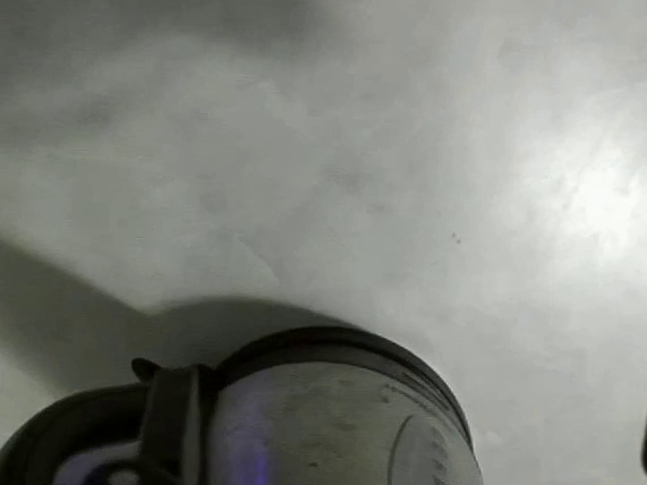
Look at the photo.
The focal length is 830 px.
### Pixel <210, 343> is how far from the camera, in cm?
44.6 centimeters, roughly.

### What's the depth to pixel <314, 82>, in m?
Pixel <314, 82> sits about 0.406 meters away.

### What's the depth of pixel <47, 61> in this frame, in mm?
About 408 millimeters from the camera.

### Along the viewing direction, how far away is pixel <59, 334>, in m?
0.448 meters.

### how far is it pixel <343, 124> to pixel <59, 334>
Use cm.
The distance is about 19.2 centimeters.

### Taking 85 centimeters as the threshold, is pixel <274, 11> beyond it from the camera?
Nope.

